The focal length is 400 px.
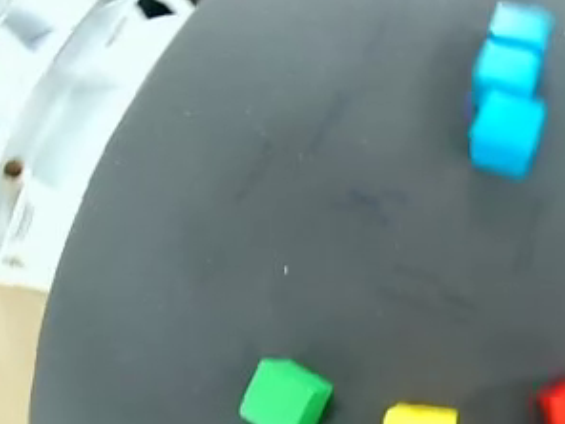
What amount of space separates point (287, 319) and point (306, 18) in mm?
226

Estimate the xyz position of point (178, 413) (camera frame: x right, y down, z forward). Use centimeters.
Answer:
(-7.2, 11.5, 22.2)

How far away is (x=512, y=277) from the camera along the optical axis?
16.7 centimetres

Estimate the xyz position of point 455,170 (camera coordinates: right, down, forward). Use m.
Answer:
(0.089, -0.024, 0.199)

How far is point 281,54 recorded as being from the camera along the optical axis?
287 mm

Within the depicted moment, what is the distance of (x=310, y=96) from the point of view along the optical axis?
0.26 m

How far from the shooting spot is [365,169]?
8.72 inches

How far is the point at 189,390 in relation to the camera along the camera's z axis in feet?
0.73

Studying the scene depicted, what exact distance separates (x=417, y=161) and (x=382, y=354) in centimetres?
10.5

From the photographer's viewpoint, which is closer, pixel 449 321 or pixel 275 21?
pixel 449 321

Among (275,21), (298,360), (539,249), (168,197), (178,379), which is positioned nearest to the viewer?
(539,249)

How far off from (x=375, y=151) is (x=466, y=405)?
0.475 feet

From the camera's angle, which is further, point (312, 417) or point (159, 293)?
point (159, 293)

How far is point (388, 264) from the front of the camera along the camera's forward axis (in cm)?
19.6

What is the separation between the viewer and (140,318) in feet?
0.85

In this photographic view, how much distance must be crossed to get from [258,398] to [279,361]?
0.02m

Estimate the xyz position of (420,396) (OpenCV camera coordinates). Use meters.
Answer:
(0.063, 0.086, 0.166)

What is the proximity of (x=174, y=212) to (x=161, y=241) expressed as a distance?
0.81 inches

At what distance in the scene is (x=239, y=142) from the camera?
26.9cm

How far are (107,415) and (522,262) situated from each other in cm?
28.8

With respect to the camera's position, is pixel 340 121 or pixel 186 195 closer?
pixel 340 121

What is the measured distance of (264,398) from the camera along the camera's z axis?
17.3 centimetres

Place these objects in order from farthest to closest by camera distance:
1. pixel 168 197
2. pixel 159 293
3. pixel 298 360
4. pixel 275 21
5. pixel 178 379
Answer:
pixel 275 21
pixel 168 197
pixel 159 293
pixel 178 379
pixel 298 360
